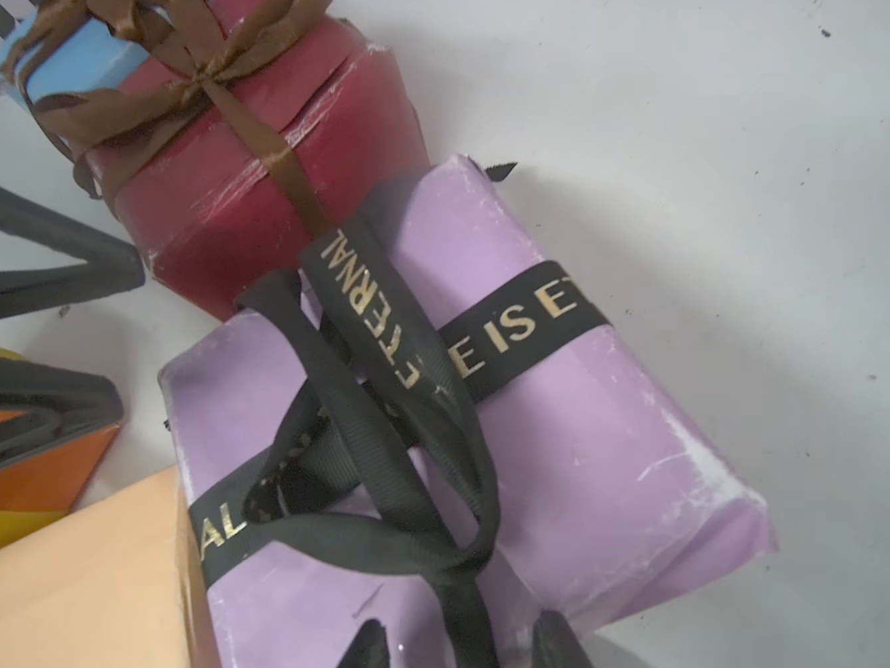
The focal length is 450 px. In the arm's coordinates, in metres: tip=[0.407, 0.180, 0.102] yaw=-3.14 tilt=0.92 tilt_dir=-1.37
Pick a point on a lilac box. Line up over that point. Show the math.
Lilac box: pixel (633, 518)
Spot straight below the gripper: (453, 636)
Error right in the image ≈ 0.042 m
Error up in the image ≈ 0.024 m
Image right, in the arm's axes = (cos(yaw), sin(yaw)) = (cos(-3.14), sin(-3.14)) = (-1.000, -0.002)
Image up, in the arm's axes = (-sin(yaw), cos(yaw)) = (0.002, -1.000)
Move = error right × image right + error up × image up = 0.042 × (-1.000, -0.002) + 0.024 × (0.002, -1.000) = (-0.042, -0.024) m
Goal = tip + move = (0.407, 0.180) + (-0.042, -0.024) = (0.365, 0.156) m
Distance to move = √((-0.042)² + (-0.024)²) = 0.048 m
Already lined up (within 0.02 m)? 0.048 ≥ 0.02, so no
